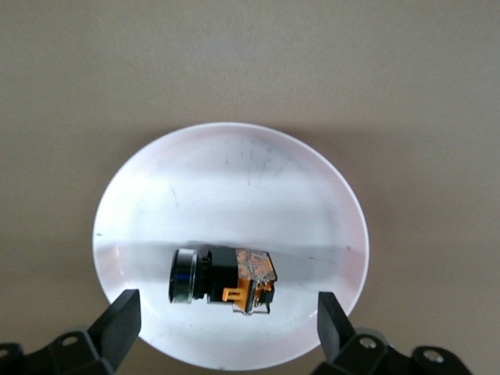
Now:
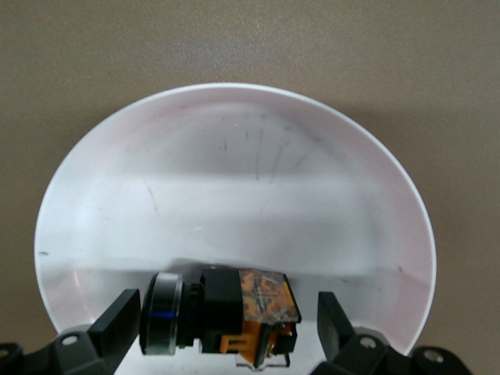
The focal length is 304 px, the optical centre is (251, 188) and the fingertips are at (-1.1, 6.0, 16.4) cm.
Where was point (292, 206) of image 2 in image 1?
[273, 203]
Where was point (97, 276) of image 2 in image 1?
[132, 252]
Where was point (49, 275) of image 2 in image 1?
[101, 250]
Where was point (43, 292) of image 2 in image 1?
[96, 262]
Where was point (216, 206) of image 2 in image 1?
[219, 203]
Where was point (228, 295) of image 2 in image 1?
[228, 263]
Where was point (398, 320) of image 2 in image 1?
[347, 284]
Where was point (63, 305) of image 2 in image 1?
[108, 272]
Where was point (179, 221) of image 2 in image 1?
[193, 213]
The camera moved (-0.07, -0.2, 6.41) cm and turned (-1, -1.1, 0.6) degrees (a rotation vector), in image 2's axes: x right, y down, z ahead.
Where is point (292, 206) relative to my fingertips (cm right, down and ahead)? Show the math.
In image 1: (273, 203)
Lens distortion: small
Without the rotation = (273, 203) rotated by (1, 1.1, -0.6) degrees = (279, 197)
Shift in x = 279 - 292 = -13 px
Pixels from centre = 279 - 251 = 28 px
Depth = (focal length * move right - pixels from centre * move ahead) / shift = (304 * (-0.07) - 28 * 6.41) / (-13) = (-21.28 - 179.48) / (-13) = -200.76 / (-13) = 15.4 cm
Right of the camera = (x - centre x) * depth / focal length = (292 - 251) * 15.4 / 304 = 2.1 cm
Down from the camera = (y - centre y) * depth / focal length = (206 - 188) * 15.4 / 304 = 0.9 cm
From the fingertips = (right, down, depth) - fingertips = (2.1, 0.9, 15.4) - (-1.1, 6.0, 16.4) = (3.2, -5.1, -1.0) cm
Would the fingertips close on that exact spot? no
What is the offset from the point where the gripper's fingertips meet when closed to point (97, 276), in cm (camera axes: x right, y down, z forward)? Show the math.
In image 1: (132, 252)
Lens distortion: small
Without the rotation = (132, 252) rotated by (1, 1.1, -0.6) degrees = (140, 247)
Shift in x = 140 - 97 = 43 px
Pixels from centre = 140 - 251 = -111 px
Depth = (focal length * move right - pixels from centre * move ahead) / shift = (304 * (-0.07) - (-111) * 6.41) / 43 = (-21.28 - (-711.51)) / 43 = 690.23 / 43 = 16.1 cm
Right of the camera = (x - centre x) * depth / focal length = (97 - 251) * 16.1 / 304 = -8.2 cm
Down from the camera = (y - centre y) * depth / focal length = (276 - 188) * 16.1 / 304 = 4.7 cm
From the fingertips = (right, down, depth) - fingertips = (-8.2, 4.7, 16.1) - (-1.1, 6.0, 16.4) = (-7.1, -1.3, -0.3) cm
Would the fingertips close on that exact spot? no
